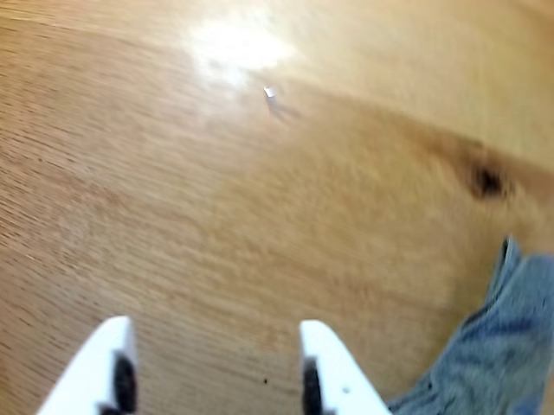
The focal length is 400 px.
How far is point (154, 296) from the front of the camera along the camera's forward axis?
0.538 ft

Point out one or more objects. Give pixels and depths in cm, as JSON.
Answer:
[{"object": "pale oak tabletop", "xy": [259, 217], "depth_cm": 17.6}]

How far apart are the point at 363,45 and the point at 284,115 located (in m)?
0.067

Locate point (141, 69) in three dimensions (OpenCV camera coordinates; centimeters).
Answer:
(-6.6, -6.6, 18.9)

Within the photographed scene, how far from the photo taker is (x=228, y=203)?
17.7 cm

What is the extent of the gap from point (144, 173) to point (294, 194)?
7.0 centimetres

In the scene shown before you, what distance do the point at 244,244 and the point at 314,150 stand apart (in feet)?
0.181

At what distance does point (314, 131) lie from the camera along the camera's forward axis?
18.9cm

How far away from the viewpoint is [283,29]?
0.665 feet

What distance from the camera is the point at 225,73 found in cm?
19.3

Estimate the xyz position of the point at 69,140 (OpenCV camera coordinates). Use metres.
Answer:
(-0.100, -0.028, 0.177)

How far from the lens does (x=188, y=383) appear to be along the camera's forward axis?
15.6 centimetres

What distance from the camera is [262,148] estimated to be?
0.604 feet

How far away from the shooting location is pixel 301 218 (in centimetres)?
17.8
